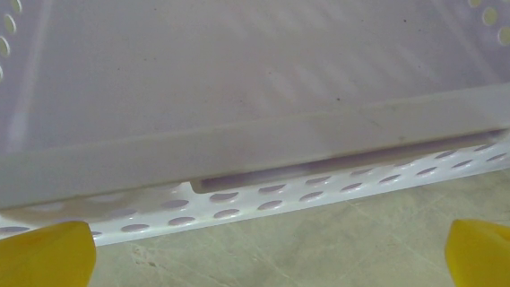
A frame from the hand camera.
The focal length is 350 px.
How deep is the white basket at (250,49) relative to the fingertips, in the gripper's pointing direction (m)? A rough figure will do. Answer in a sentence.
In the gripper's forward direction, the gap from the tips to the white basket measures 0.11 m.
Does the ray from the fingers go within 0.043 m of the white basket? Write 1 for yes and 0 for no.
1
